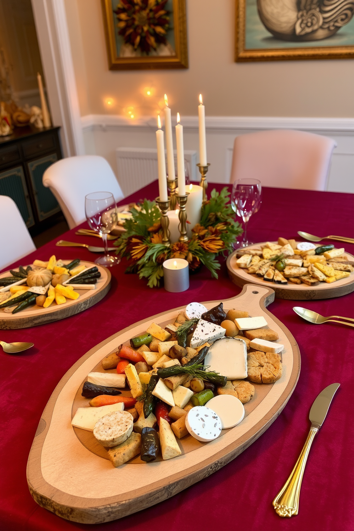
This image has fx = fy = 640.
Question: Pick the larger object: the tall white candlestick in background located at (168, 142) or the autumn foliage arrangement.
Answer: the autumn foliage arrangement

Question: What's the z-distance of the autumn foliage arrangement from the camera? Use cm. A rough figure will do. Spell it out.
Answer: one hundred sixty-four centimetres

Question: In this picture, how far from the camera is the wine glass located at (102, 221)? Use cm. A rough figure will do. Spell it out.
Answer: one hundred sixty-eight centimetres

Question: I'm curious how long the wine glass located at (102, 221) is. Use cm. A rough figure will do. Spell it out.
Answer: twenty centimetres

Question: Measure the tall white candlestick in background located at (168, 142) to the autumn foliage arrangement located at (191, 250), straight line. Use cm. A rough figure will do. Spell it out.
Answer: twenty-eight centimetres

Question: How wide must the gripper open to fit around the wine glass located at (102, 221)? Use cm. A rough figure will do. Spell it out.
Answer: eight centimetres

